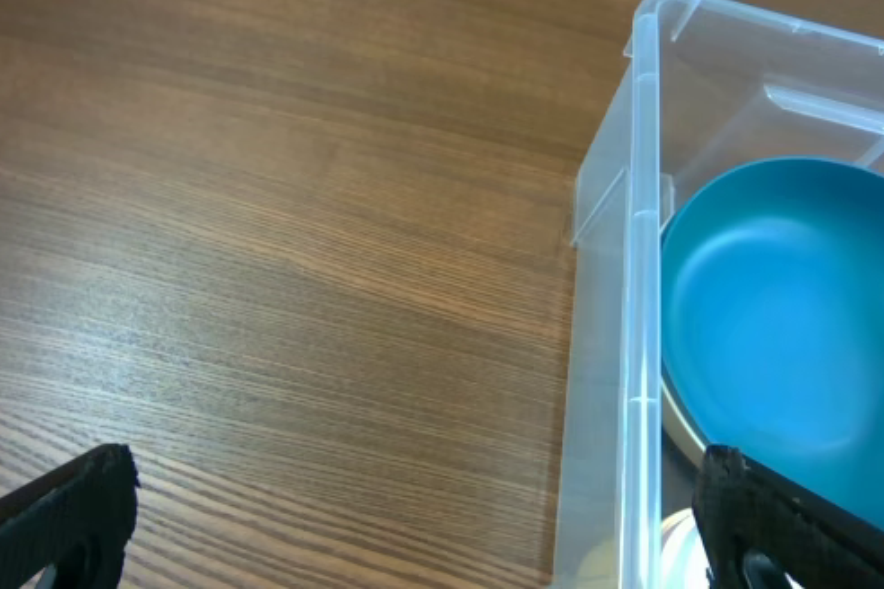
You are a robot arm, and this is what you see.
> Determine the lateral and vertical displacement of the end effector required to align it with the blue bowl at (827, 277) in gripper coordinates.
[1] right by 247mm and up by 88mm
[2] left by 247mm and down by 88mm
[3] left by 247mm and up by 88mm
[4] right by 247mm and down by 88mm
[4]
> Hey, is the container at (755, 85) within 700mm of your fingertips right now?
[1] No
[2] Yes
[2]
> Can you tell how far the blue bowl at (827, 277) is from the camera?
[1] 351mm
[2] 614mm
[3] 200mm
[1]
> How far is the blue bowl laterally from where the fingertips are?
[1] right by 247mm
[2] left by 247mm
[1]
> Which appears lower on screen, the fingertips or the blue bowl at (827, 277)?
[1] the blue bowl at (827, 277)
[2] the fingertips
[2]
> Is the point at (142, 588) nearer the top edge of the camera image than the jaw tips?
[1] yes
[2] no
[2]
